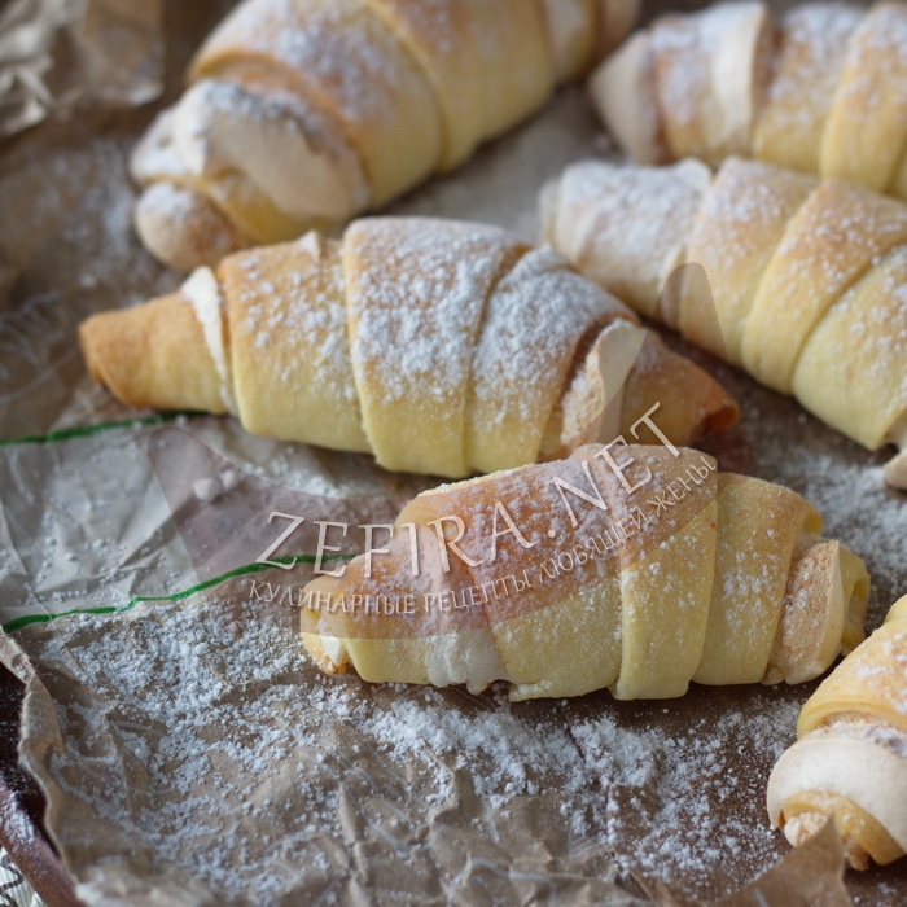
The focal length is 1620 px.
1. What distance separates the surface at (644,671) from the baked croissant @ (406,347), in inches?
About 2.3 inches.
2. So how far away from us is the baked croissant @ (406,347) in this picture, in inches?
That's 9.5 inches.
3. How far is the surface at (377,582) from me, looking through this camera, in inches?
Its depth is about 8.7 inches.
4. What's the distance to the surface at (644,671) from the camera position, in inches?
It's 8.7 inches away.
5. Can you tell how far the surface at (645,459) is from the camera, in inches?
It's 9.0 inches away.
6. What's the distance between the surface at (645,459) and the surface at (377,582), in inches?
Around 1.6 inches.
